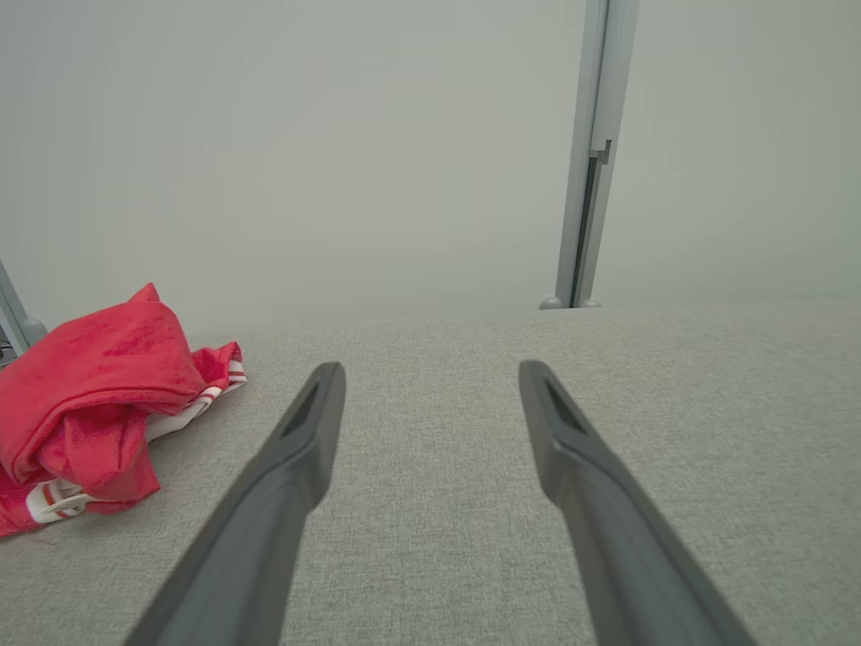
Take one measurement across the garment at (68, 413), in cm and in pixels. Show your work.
Real span ≈ 11.8 cm
Edges: (9, 365), (158, 485)
Span in pixels = sqrt((158 - 9)^2 + (485 - 365)^2) = 191 px
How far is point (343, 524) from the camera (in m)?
0.23
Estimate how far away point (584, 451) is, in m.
0.08
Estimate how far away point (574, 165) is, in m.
0.68
